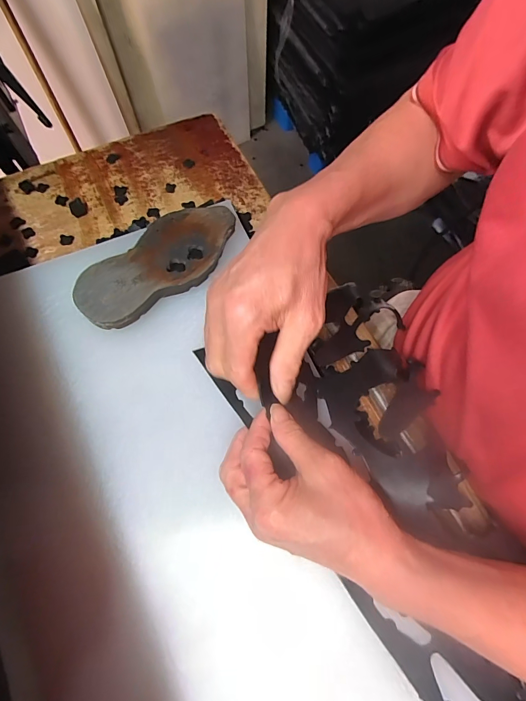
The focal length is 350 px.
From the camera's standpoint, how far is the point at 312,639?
269mm

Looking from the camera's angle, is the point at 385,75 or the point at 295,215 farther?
the point at 385,75

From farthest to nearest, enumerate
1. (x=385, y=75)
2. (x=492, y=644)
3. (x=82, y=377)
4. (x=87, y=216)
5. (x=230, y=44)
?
(x=230, y=44) > (x=385, y=75) > (x=87, y=216) > (x=82, y=377) > (x=492, y=644)

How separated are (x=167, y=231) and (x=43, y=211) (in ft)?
0.622

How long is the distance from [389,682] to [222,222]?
418mm

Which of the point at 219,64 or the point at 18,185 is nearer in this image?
the point at 18,185

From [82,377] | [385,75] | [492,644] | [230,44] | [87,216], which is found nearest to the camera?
[492,644]

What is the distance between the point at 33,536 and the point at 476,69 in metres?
0.452

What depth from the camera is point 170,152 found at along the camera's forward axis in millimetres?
472

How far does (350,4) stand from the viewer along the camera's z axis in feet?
3.490

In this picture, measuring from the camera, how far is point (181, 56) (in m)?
1.328

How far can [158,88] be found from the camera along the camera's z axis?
4.536 feet

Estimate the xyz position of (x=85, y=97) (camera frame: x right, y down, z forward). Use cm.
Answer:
(-63.6, -90.4, 126.3)

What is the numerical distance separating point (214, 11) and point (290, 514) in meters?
1.659

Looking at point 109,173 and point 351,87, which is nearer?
point 109,173

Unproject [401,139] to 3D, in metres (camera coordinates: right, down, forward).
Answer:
(0.113, -0.172, 0.288)

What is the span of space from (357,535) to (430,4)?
1510mm

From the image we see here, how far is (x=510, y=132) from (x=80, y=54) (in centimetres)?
147.0

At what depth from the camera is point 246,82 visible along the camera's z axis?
150.2cm

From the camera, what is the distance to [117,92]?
1.323m

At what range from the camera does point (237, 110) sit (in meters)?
1.579

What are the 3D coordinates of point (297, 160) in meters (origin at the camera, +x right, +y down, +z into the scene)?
(0.152, -0.832, 1.549)

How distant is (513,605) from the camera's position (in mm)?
210
